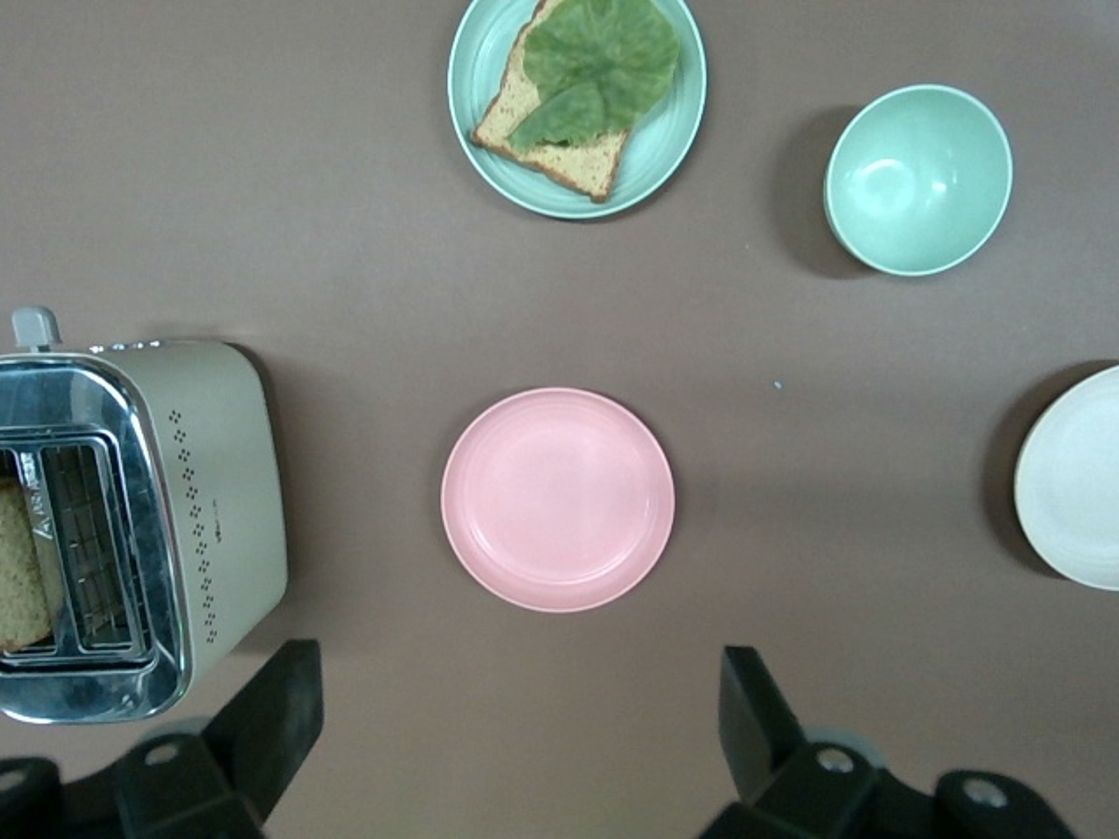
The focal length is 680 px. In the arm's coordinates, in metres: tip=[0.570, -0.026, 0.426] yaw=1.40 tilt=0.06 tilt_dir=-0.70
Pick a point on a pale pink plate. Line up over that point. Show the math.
Pale pink plate: pixel (556, 479)
Where the gripper would land: (569, 429)
Gap right in the picture ≈ -0.012 m
Gap up in the picture ≈ -0.045 m
Picture right, in the arm's axes = (cos(yaw), sin(yaw)) = (cos(1.40), sin(1.40)) = (0.170, 0.985)
Picture up, in the arm's axes = (-sin(yaw), cos(yaw)) = (-0.985, 0.170)
Move = gap right × picture right + gap up × picture up = -0.012 × (0.170, 0.985) + (-0.045) × (-0.985, 0.170) = (0.042, -0.019) m
Goal = tip + move = (0.570, -0.026) + (0.042, -0.019) = (0.612, -0.045) m
Length of the move = √(0.042² + (-0.019)²) = 0.046 m
Lined up before moving (within 0.02 m)? 0.046 ≥ 0.02, so no
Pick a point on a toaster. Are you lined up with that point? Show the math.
Toaster: pixel (137, 453)
Where the gripper would land: (569, 429)
Gap right in the picture ≈ -0.266 m
Gap up in the picture ≈ 0.014 m (measured in the arm's xy plane; from this camera angle, the point appears below the landing spot)
Picture right, in the arm's axes = (cos(yaw), sin(yaw)) = (cos(1.40), sin(1.40)) = (0.170, 0.985)
Picture up, in the arm's axes = (-sin(yaw), cos(yaw)) = (-0.985, 0.170)
Move = gap right × picture right + gap up × picture up = -0.266 × (0.170, 0.985) + 0.014 × (-0.985, 0.170) = (-0.059, -0.260) m
Goal = tip + move = (0.570, -0.026) + (-0.059, -0.260) = (0.511, -0.286) m
Length of the move = √((-0.059)² + (-0.260)²) = 0.267 m
Lined up (within 0.02 m)? 0.267 ≥ 0.02, so no
